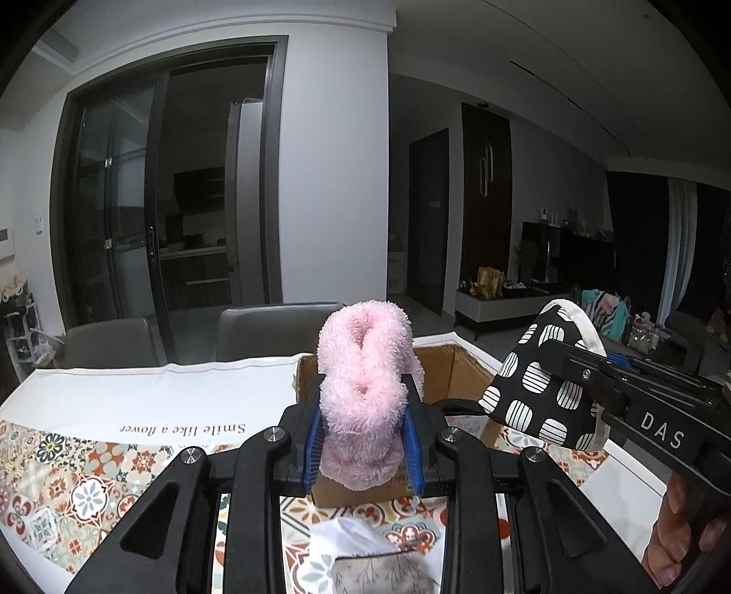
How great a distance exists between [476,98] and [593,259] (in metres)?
2.692

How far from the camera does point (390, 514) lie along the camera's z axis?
0.278 m

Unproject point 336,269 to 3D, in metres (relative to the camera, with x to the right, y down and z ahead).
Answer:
(-0.137, -0.221, 1.483)

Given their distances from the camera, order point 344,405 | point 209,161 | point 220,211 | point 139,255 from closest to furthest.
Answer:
1. point 344,405
2. point 139,255
3. point 209,161
4. point 220,211

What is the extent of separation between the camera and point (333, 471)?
103 millimetres

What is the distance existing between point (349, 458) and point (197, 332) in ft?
9.466

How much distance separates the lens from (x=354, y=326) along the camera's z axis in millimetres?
126

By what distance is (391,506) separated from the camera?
0.290 m

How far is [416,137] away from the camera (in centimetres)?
300.7

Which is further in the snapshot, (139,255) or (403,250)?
(403,250)

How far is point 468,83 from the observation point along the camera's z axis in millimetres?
1789

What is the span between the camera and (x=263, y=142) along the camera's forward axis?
46.35 inches

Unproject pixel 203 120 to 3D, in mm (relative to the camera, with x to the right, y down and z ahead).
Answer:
(-1859, -2227, 2340)

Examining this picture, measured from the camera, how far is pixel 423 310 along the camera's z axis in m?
3.223

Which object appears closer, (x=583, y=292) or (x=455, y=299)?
(x=583, y=292)

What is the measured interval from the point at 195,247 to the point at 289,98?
2.575 meters

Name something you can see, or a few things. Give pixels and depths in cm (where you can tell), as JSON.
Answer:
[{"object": "open cardboard box", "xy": [457, 370], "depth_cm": 39.4}, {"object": "tablecloth", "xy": [92, 480]}]

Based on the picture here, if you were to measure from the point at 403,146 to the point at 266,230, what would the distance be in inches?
112.71
